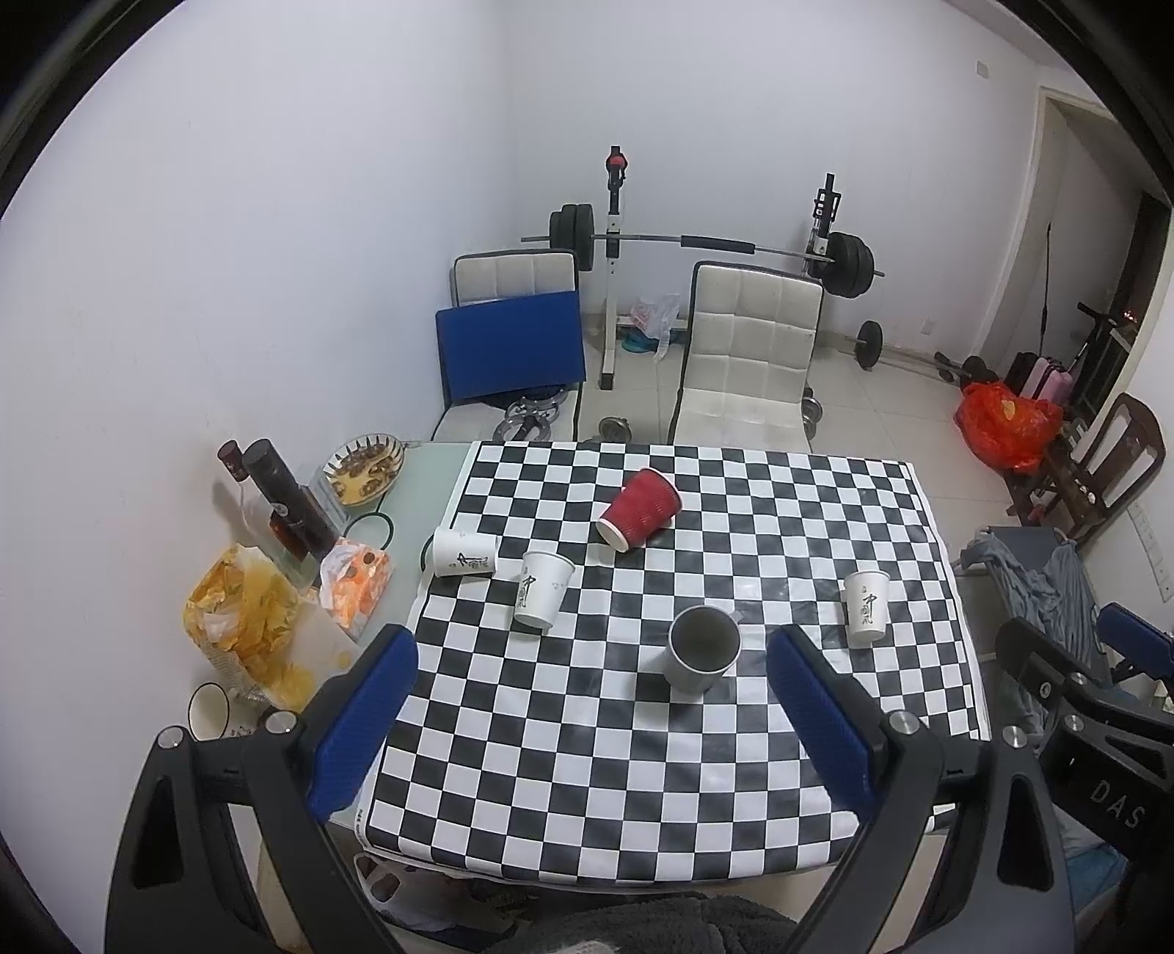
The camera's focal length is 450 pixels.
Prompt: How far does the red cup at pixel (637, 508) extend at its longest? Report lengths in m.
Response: Roughly 0.126 m

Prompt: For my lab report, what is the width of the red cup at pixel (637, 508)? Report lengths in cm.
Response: Roughly 8.0 cm

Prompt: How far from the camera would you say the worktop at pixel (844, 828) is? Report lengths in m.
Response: Roughly 0.386 m

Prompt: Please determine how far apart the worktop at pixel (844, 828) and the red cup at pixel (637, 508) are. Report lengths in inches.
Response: Roughly 21.2 in

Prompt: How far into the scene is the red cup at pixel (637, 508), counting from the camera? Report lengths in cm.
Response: Roughly 64.3 cm

